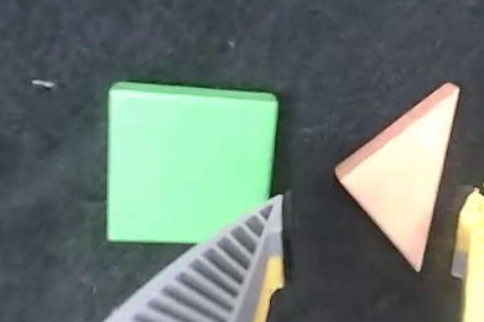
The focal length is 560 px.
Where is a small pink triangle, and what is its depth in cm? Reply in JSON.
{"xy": [407, 170], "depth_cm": 13.9}
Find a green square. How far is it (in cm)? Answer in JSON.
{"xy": [192, 162], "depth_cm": 12.9}
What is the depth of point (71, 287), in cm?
13.7
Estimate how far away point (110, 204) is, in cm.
12.9
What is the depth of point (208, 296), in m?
0.096
